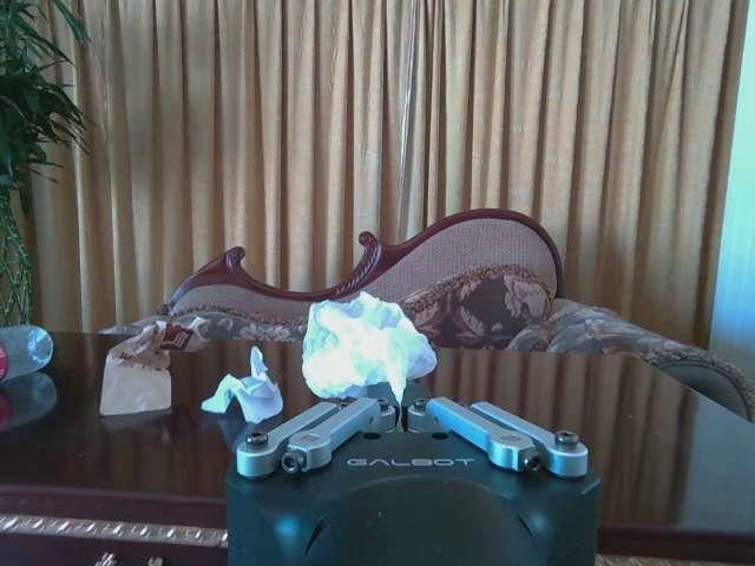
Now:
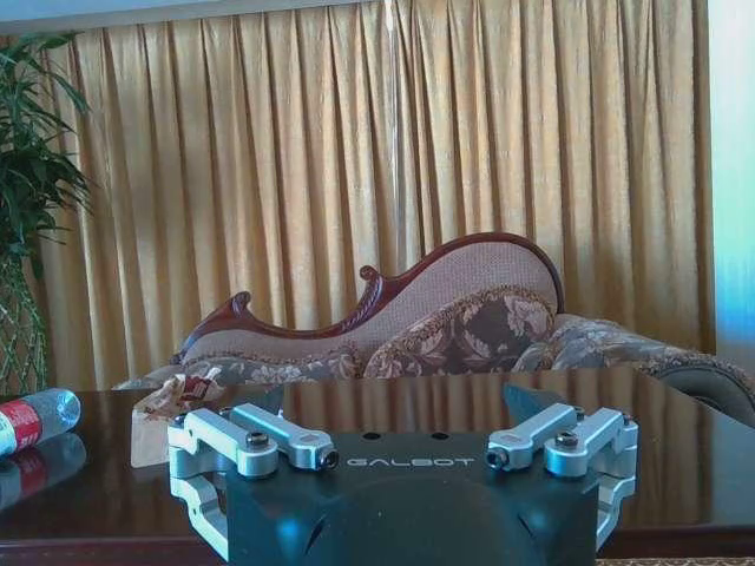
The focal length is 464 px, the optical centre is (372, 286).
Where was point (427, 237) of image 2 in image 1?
[430, 208]
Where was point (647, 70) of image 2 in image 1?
[675, 54]
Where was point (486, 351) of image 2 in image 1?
[480, 329]
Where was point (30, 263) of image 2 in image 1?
[18, 197]
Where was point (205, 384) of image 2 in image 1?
[187, 334]
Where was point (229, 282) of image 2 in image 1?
[224, 235]
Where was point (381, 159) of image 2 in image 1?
[391, 123]
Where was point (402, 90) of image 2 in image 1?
[420, 51]
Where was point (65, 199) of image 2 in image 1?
[58, 134]
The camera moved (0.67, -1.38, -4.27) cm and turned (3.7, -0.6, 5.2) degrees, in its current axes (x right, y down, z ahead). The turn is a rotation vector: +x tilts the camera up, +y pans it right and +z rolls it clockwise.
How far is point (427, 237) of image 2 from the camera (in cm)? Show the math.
In image 1: (430, 208)
Lens distortion: small
Corrected for the turn = (430, 208) rotated by (-3.7, 0.6, -5.2) degrees = (428, 233)
Shift in y = 233 - 237 = -4 px, too small to triangulate
Depth: about 251.6 cm
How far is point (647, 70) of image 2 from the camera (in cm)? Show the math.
In image 1: (675, 54)
Lens distortion: small
Corrected for the turn = (675, 54) rotated by (-3.7, 0.6, -5.2) degrees = (652, 63)
Shift in y = 63 - 70 = -7 px, too small to triangulate
Depth: about 241.3 cm
